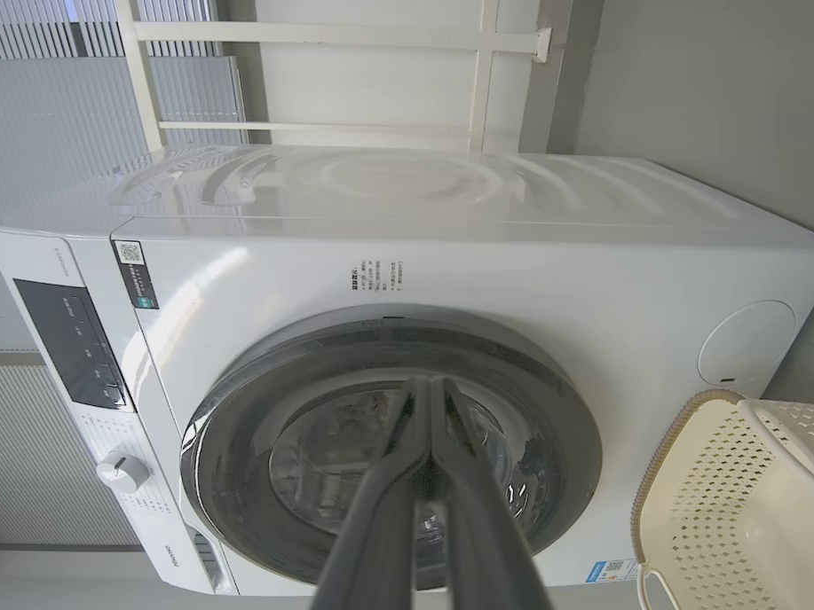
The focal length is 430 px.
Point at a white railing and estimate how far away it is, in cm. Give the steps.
Pixel: (482, 41)
Opposite edges: (130, 75), (490, 75)
Size in pixels = 490 - 130 = 360 px
Actual size ≈ 83.1 cm
Depth = focal length × actual size / size in pixels = 430 × 83.1 / 360 = 99.3 cm
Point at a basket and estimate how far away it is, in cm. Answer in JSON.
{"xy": [797, 530], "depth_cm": 47.5}
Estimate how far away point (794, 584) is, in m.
0.46
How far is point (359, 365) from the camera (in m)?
0.38
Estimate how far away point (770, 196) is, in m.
0.49
